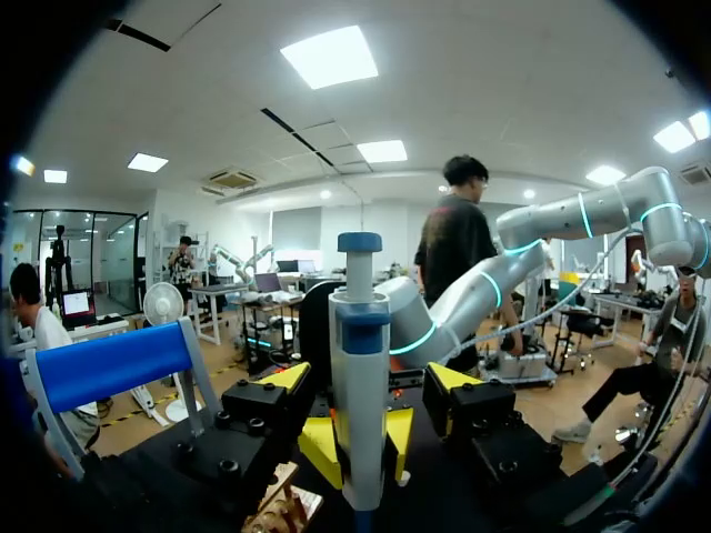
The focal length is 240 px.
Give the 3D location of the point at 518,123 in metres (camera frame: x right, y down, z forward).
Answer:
(1.626, -1.655, 1.729)

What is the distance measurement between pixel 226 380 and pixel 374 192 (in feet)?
13.752

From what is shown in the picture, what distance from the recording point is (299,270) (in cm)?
577.7

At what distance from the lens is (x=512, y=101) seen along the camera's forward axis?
54.95 inches

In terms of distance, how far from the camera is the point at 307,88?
1501 mm

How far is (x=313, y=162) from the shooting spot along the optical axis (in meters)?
3.238

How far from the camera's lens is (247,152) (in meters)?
2.577

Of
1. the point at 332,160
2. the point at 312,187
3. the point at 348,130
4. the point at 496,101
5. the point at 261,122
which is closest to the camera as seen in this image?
the point at 496,101

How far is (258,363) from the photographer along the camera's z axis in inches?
83.56

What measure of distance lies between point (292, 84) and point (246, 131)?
38.70 inches

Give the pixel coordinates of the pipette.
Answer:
(360, 332)

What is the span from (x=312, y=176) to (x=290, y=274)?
2719mm

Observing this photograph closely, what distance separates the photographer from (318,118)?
2.021 metres

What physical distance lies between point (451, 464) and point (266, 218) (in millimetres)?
6902

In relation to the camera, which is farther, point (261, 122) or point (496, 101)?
point (261, 122)

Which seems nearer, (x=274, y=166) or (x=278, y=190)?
(x=274, y=166)

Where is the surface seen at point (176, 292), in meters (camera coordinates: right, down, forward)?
(-1.370, 0.106, 1.288)

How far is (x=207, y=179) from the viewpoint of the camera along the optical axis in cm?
320.4
